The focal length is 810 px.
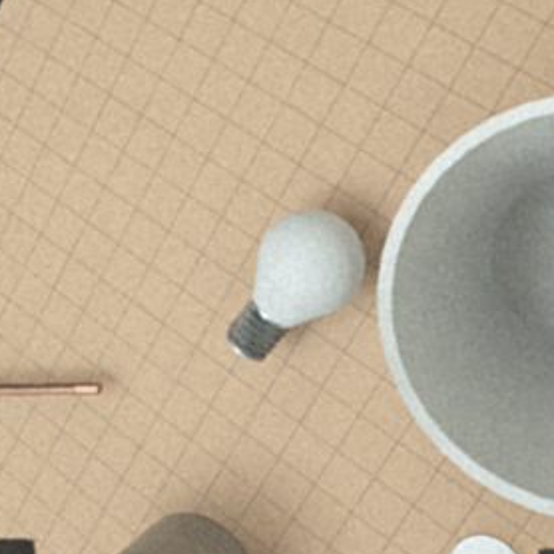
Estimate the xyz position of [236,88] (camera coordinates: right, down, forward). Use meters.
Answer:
(-0.015, -0.067, 0.283)

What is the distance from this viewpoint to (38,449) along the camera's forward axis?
0.332m

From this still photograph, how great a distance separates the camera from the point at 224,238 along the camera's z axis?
0.292m

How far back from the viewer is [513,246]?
0.254 metres

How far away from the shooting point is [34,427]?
0.332 m

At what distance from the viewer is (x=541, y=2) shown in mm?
245

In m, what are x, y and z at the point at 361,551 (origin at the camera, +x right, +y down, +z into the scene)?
(0.030, 0.095, 0.290)

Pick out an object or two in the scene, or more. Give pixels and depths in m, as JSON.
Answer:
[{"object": "bulb", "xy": [297, 279], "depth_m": 0.248}]

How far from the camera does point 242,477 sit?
0.302m

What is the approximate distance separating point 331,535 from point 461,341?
114 mm

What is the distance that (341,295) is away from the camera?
25.4 cm

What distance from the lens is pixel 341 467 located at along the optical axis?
0.288 meters
